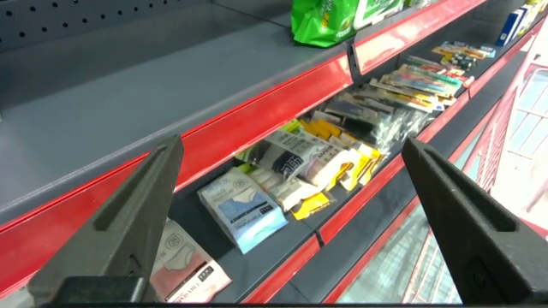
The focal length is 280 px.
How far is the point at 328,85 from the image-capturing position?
0.33 m

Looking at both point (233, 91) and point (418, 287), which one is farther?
point (418, 287)

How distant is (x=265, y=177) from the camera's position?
2.345 ft

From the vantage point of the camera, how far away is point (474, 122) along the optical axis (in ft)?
4.70

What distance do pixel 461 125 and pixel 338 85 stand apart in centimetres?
138.1

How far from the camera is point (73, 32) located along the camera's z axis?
40.2 centimetres

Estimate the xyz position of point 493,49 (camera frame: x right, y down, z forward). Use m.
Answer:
(1.011, -0.506, 1.266)

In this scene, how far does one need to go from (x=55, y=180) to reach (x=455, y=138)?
1569 mm

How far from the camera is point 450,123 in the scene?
1400mm

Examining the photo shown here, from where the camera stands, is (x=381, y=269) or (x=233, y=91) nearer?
(x=233, y=91)

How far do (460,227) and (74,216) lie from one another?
0.23m

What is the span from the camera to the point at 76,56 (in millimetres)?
354

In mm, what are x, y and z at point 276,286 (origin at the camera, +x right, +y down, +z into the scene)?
(11, 265, 591)

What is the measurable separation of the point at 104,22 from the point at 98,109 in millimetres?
241

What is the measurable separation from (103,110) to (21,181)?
91mm

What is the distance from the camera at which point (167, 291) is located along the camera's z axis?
1.698 ft

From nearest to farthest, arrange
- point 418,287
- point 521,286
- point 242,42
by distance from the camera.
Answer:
point 521,286 < point 242,42 < point 418,287

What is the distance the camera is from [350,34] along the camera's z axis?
1.141ft

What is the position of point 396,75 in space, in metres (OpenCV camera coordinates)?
(0.477, -0.322, 1.066)

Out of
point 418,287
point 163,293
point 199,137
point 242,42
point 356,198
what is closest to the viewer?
point 199,137

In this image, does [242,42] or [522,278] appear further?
[242,42]

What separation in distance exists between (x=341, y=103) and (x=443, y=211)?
85.4cm

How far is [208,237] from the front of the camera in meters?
0.64
